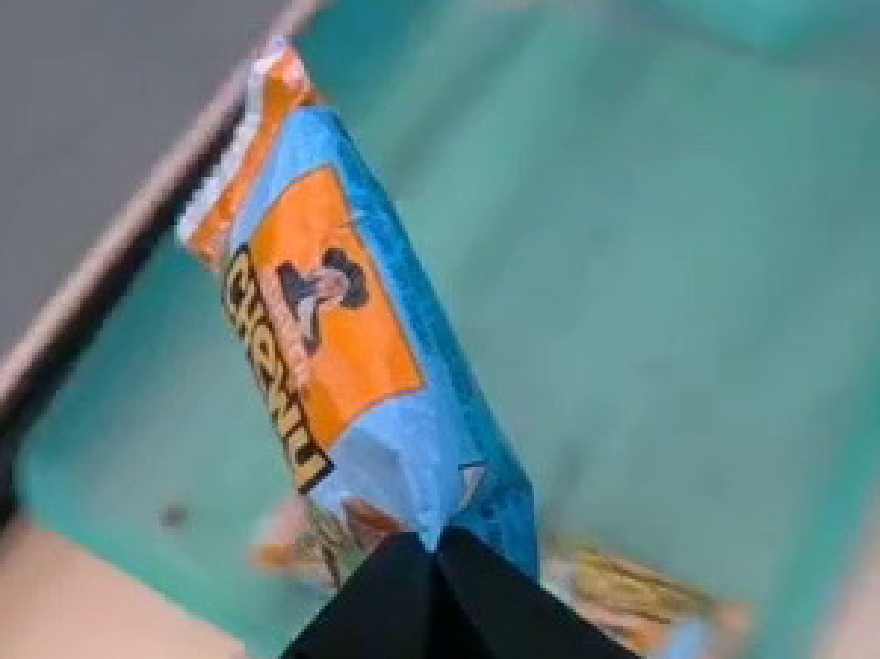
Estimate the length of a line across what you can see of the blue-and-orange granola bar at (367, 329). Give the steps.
Actual span: about 2.5 cm
Edges: (257, 377), (436, 300)
Span in the image = sqrt((436 - 257)^2 + (377 - 300)^2) = 195 px
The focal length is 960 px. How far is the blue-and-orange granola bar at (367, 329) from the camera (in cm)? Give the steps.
Distance from the camera = focal length * actual span / span in the image = 960 * 2.5 / 195 = 12.3 cm
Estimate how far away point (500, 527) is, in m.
0.111
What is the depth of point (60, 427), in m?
0.323
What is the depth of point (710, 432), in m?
0.275
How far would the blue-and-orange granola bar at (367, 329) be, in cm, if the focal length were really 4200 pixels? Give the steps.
Distance from the camera = focal length * actual span / span in the image = 4200 * 2.5 / 195 = 53.8 cm
